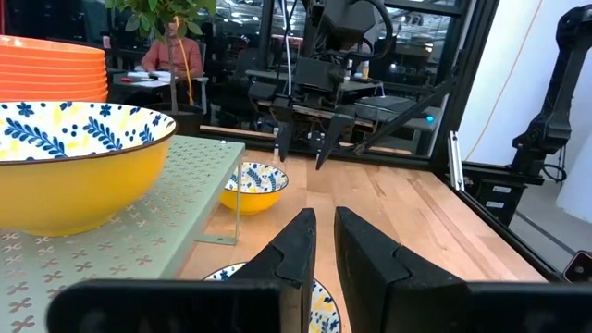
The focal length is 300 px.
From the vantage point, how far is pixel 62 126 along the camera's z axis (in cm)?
23.5

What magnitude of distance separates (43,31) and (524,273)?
389.3 cm

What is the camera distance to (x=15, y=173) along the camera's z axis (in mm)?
125

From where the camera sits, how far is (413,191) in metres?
0.647

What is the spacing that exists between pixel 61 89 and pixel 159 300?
0.299m

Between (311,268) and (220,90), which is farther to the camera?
(220,90)

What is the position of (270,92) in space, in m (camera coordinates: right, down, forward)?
(-0.040, -0.109, 0.425)

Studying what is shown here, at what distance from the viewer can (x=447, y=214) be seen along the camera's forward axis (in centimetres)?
56.9

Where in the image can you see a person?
[176,55]

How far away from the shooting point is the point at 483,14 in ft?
2.027

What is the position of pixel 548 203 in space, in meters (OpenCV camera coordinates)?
(2.225, 0.304, 2.630)

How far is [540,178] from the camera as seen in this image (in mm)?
727

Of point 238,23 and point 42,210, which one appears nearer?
point 42,210

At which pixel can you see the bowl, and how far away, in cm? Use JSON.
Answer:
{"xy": [323, 313], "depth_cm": 24.6}

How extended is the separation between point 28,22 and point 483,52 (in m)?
3.714

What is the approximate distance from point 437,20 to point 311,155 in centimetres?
307.6

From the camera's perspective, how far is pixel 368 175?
0.701 m

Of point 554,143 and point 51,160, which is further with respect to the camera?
point 554,143

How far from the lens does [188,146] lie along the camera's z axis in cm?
31.2
